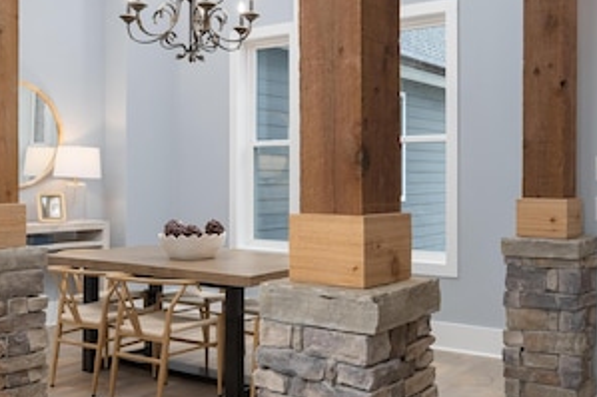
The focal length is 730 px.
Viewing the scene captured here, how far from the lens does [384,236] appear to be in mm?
1803

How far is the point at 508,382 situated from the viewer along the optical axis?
327 cm

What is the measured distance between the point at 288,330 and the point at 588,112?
2.14m

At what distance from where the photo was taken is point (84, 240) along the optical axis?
5.94 metres

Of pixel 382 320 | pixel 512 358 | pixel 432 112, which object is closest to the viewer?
pixel 382 320

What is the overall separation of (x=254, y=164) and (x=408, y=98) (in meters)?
1.45

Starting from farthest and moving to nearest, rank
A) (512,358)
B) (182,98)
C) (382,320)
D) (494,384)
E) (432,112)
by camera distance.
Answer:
(182,98) → (432,112) → (494,384) → (512,358) → (382,320)

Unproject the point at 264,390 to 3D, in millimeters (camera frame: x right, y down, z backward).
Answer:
(-83, 487, -1868)

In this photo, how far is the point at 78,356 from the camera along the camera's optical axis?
16.3 feet

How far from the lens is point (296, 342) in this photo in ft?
5.94

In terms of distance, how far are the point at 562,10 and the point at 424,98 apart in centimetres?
215

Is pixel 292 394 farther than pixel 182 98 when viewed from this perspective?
No

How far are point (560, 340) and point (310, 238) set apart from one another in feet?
5.87

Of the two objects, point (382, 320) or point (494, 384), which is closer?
point (382, 320)

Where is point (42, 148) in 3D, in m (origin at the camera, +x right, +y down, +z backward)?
(-1.92, -0.38, -5.63)

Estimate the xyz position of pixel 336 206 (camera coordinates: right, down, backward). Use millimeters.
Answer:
(96, 19, -1782)

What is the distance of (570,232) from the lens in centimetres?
316

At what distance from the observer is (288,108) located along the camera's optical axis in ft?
19.5

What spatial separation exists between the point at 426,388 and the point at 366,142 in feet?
2.23

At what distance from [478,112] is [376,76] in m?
3.13

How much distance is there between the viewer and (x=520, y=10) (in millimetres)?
4528

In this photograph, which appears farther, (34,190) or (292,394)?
(34,190)

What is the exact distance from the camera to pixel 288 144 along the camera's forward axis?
5.80m
